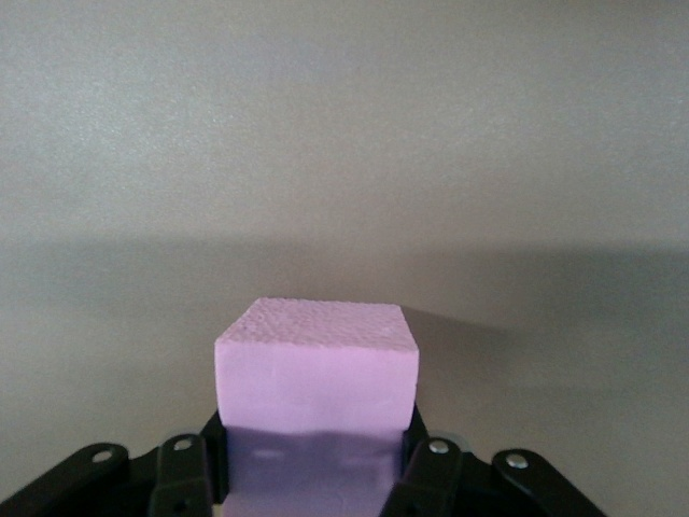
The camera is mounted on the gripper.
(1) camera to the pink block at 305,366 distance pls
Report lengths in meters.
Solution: 0.116 m.
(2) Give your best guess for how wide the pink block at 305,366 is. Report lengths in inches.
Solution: 2.2 in.
